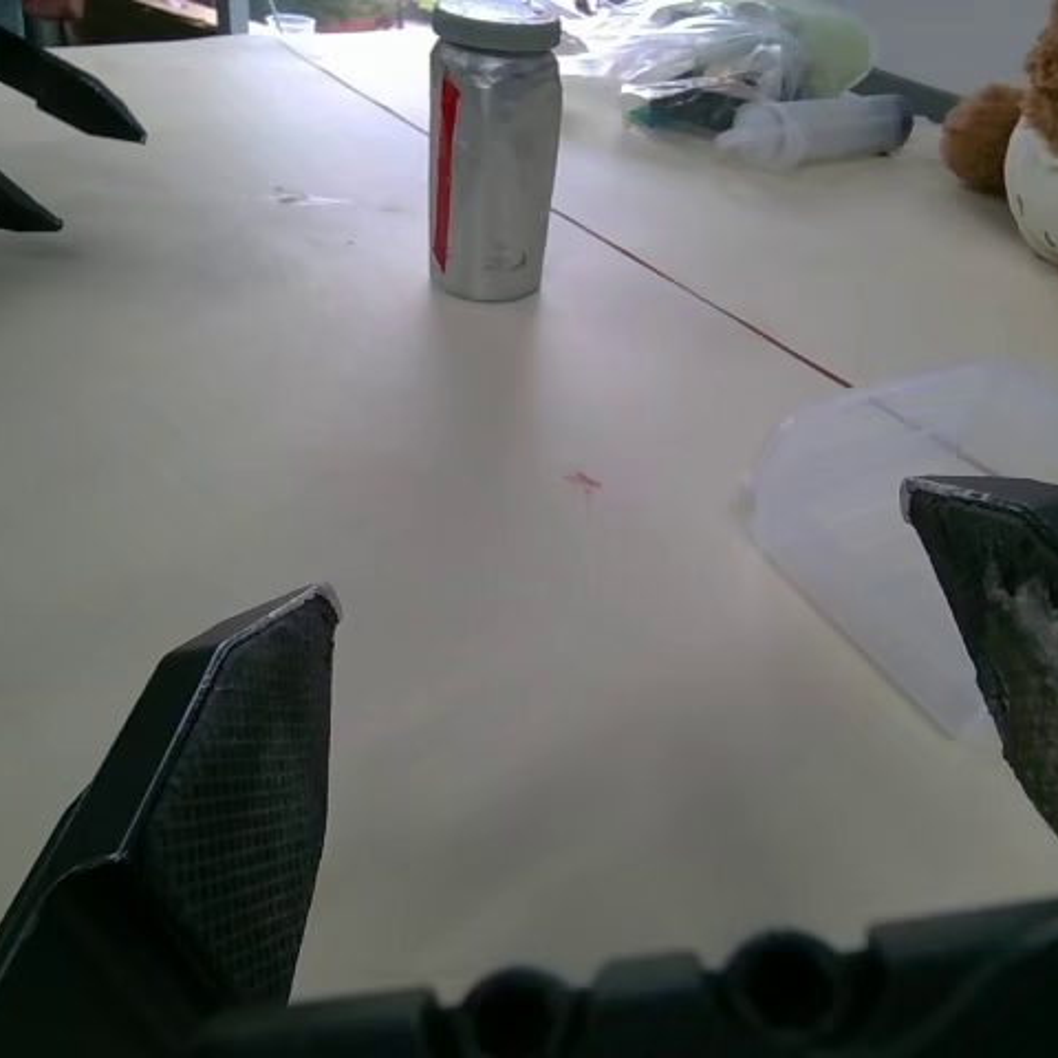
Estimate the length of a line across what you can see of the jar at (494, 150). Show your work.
Real size ≈ 5.0 cm
Endpoints: (428, 150), (558, 150)
Apparent size = 558 - 428 = 130 px
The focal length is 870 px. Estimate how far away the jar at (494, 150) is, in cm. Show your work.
Depth = focal length × real size / apparent size = 870 × 5.0 / 130 = 33.5 cm
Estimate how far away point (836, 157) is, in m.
0.58
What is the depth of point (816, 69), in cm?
60.6
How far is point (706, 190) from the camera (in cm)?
49.4
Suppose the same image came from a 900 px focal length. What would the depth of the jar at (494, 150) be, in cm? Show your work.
Depth = focal length × real size / apparent size = 900 × 5.0 / 130 = 34.6 cm
